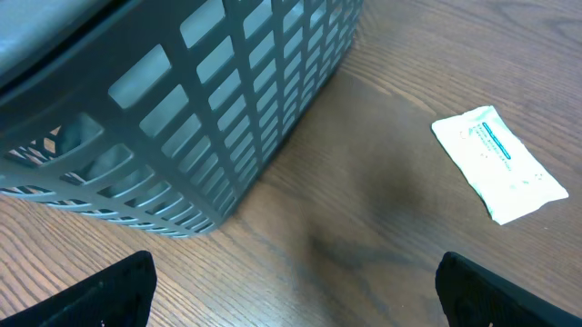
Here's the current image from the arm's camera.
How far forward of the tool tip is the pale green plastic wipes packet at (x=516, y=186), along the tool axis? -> 200 mm
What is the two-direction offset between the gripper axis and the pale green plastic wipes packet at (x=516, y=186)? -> right by 238 mm and down by 87 mm
